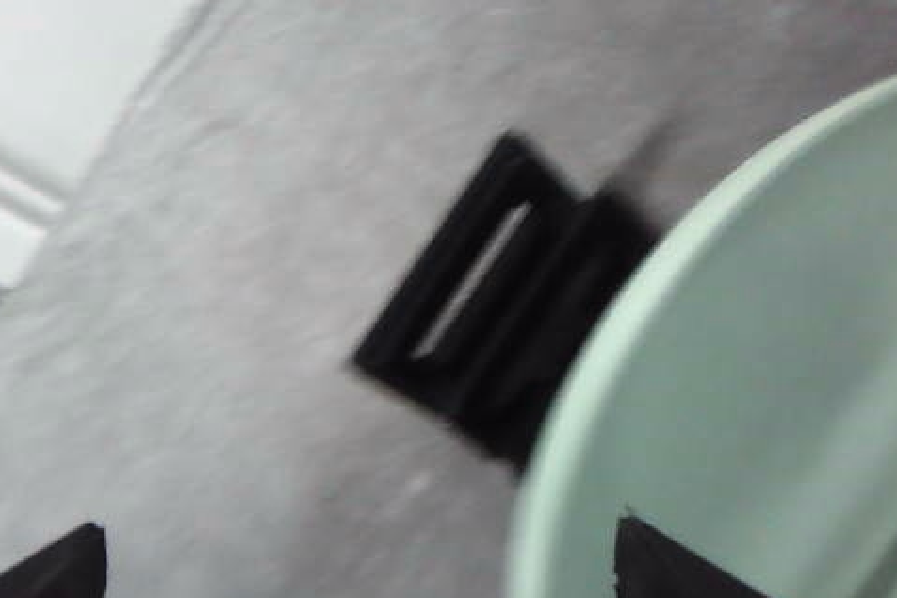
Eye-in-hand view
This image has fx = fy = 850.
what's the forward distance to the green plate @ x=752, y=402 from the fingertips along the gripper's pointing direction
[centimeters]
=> 7.3cm
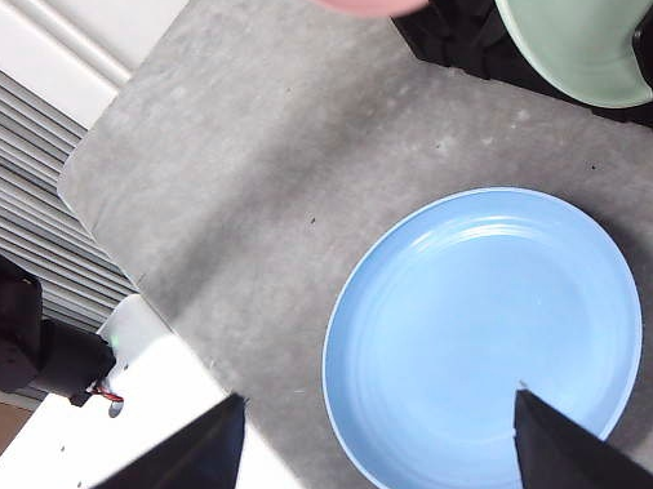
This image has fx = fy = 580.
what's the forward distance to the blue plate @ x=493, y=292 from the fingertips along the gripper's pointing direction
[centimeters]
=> 23.4cm
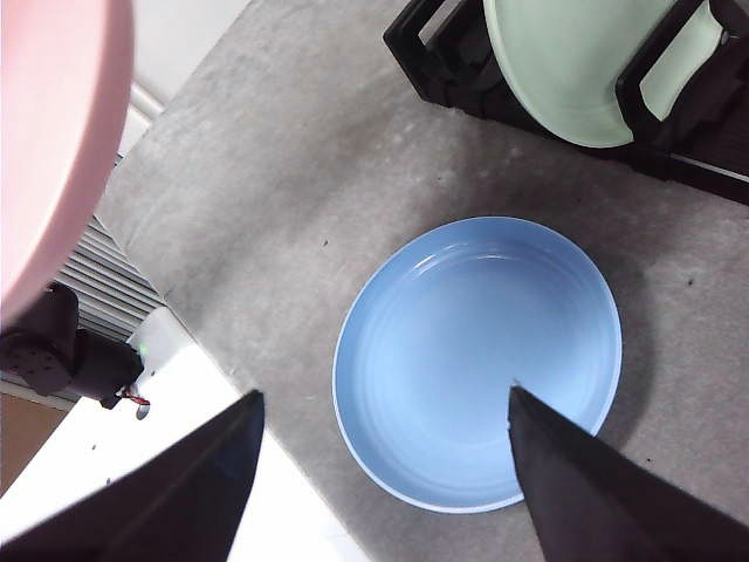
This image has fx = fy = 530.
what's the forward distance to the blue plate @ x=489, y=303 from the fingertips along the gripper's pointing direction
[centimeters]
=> 23.5cm
